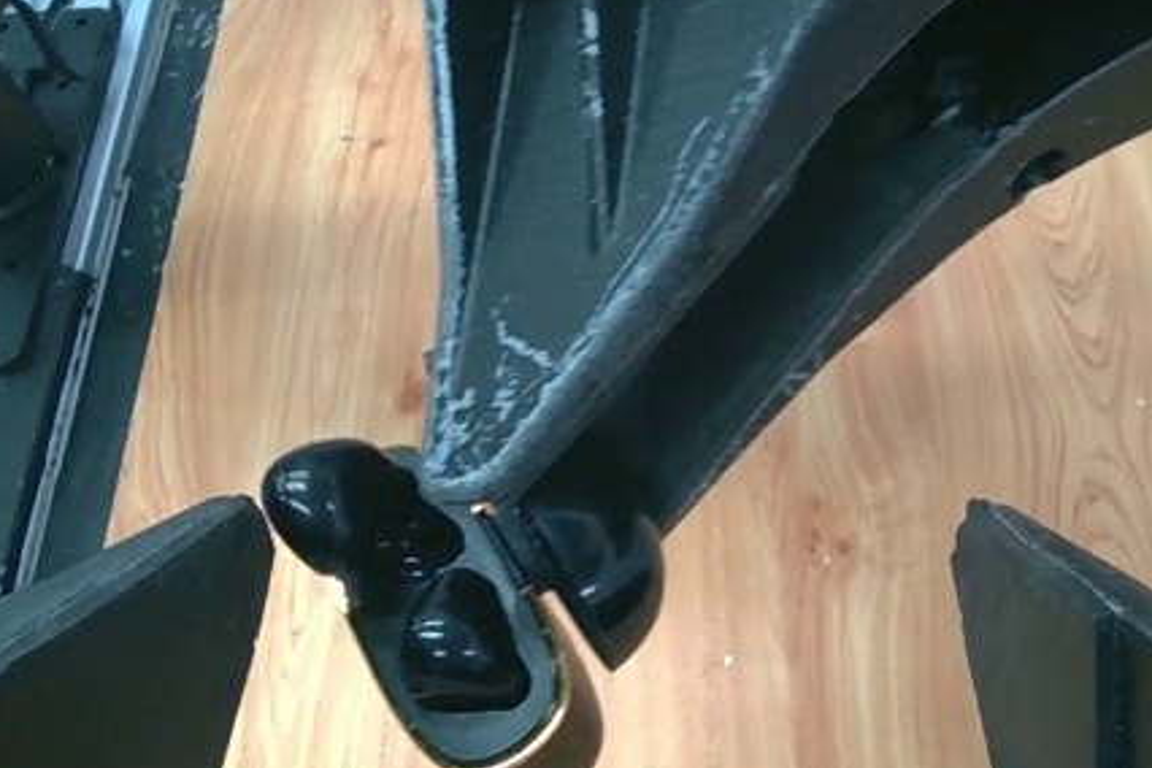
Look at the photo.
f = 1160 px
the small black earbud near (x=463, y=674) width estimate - 0.014 m
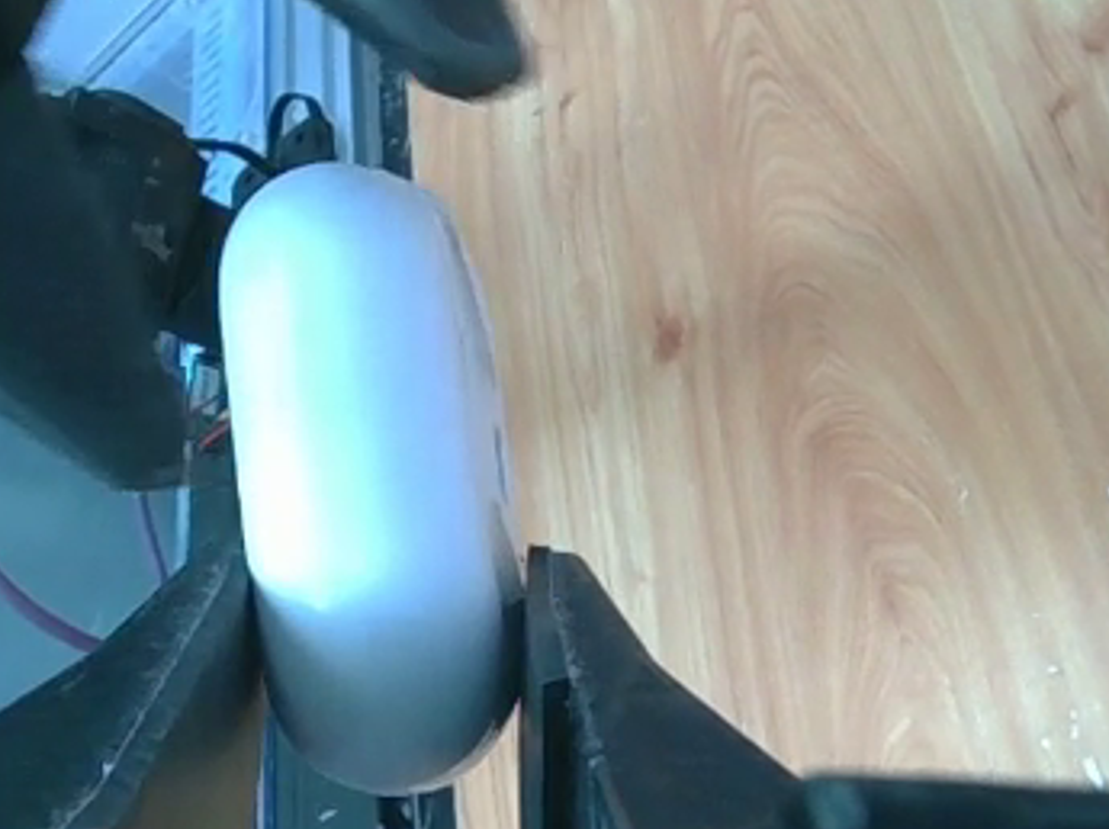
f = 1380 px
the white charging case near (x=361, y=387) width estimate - 0.025 m
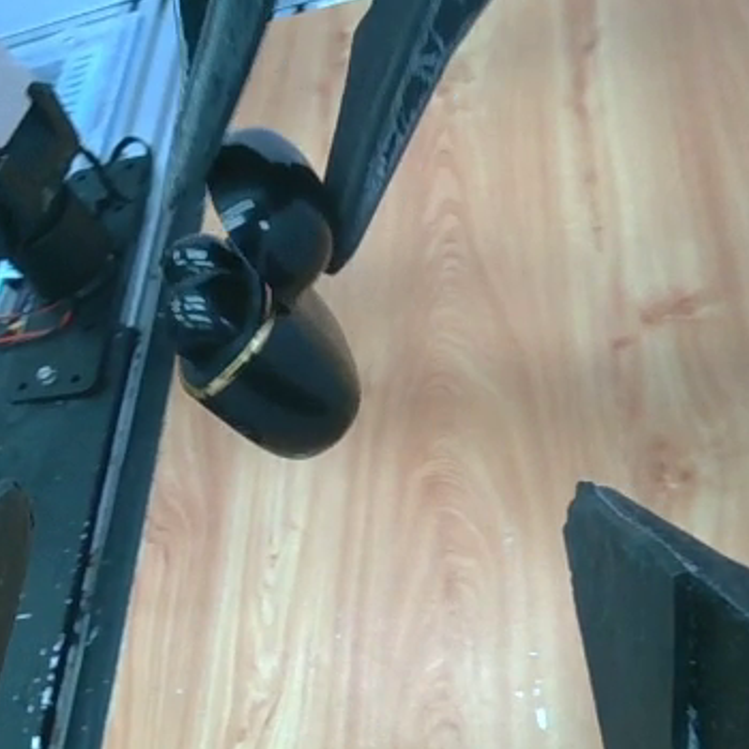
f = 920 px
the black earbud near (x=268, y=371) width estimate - 0.025 m
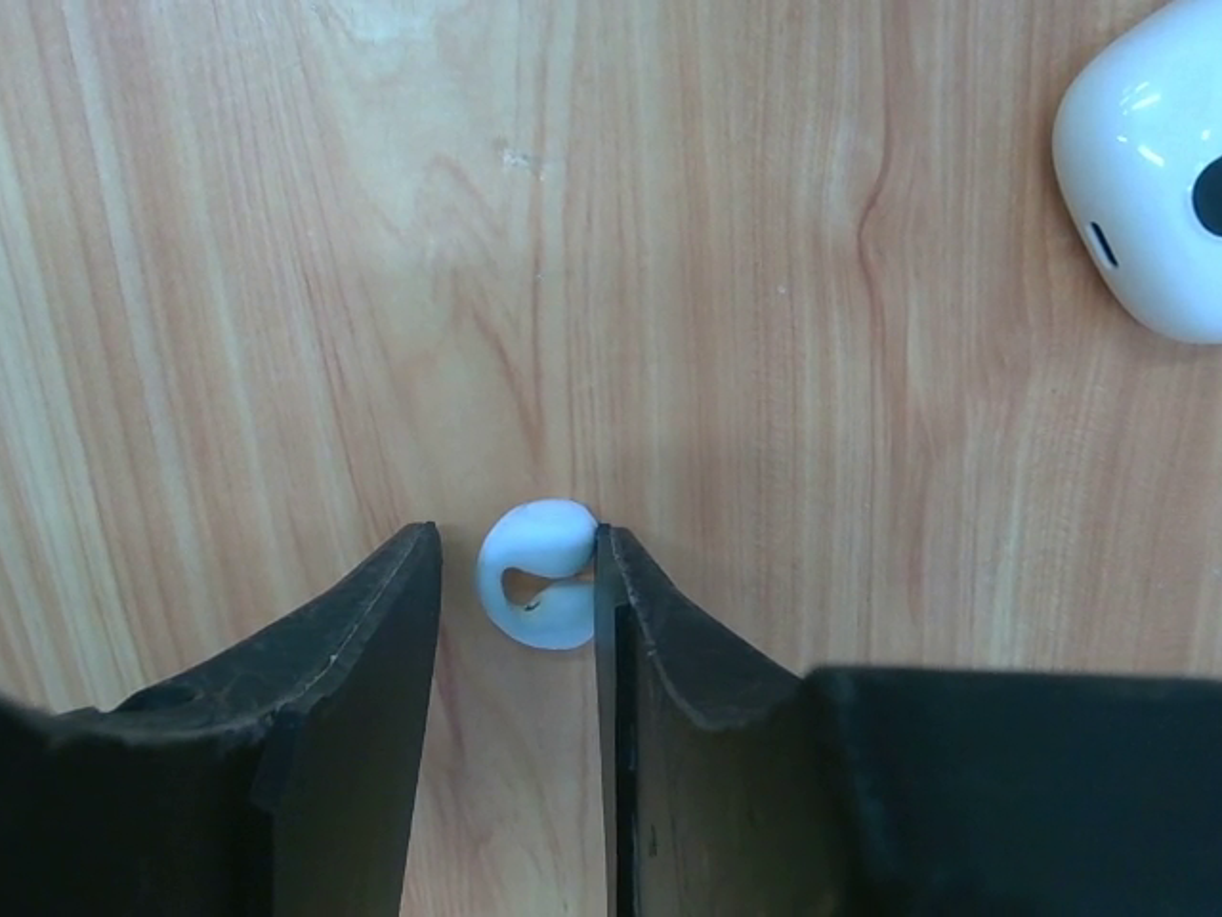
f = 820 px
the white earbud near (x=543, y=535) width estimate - 0.018 m
